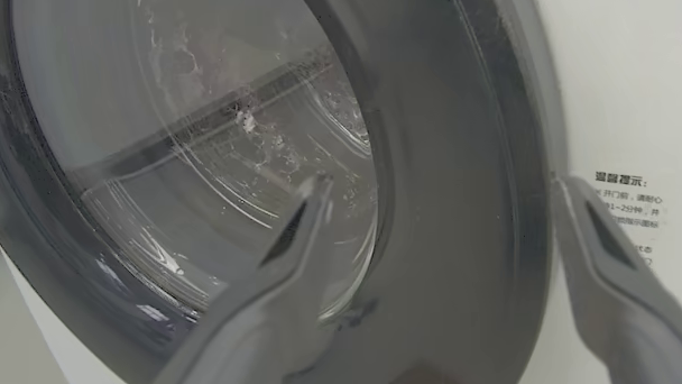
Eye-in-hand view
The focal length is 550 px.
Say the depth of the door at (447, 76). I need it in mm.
192
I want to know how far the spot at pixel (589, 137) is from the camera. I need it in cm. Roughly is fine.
22
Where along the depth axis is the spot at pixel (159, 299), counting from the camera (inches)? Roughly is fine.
17
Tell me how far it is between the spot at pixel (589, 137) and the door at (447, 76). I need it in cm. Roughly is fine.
8
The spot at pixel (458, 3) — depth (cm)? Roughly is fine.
18
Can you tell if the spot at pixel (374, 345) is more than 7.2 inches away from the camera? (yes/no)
yes
